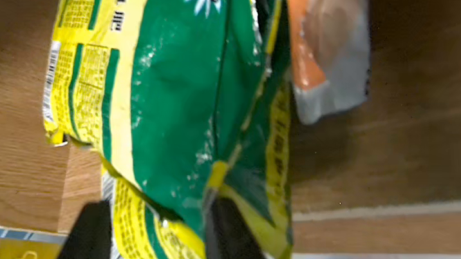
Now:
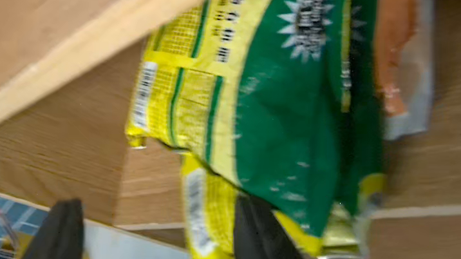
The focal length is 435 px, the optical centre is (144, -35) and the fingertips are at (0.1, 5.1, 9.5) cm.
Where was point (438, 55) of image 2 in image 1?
out of view
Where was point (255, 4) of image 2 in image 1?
out of view
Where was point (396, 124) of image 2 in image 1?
[315, 100]
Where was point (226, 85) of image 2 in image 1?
[122, 59]
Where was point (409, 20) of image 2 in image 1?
out of view
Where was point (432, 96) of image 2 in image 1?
[369, 53]
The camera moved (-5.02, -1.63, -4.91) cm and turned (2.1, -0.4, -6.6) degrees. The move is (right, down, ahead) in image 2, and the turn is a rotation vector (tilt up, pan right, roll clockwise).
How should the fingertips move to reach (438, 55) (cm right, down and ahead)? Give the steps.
Same point in image 1: out of view, so can't triangulate
Depth ≈ 18.3 cm
Right of the camera ≈ 12.3 cm
Down from the camera ≈ 3.5 cm
Offset = (right, down, depth) - fingertips = (12.3, 3.5, 18.3) - (0.1, 5.1, 9.5) = (12.2, -1.6, 8.8) cm
Would the fingertips close on that exact spot? no
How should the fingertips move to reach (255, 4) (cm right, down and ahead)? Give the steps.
Same point in image 1: out of view, so can't triangulate
Depth ≈ 21.4 cm
Right of the camera = (x - centre x) · depth / focal length = (255 - 144) · 21.4 / 435 = 5.5 cm
Down from the camera = (y - centre y) · depth / focal length = (4 - (-35)) · 21.4 / 435 = 1.9 cm
Offset = (right, down, depth) - fingertips = (5.5, 1.9, 21.4) - (0.1, 5.1, 9.5) = (5.4, -3.2, 11.9) cm
Would the fingertips close on that exact spot? no
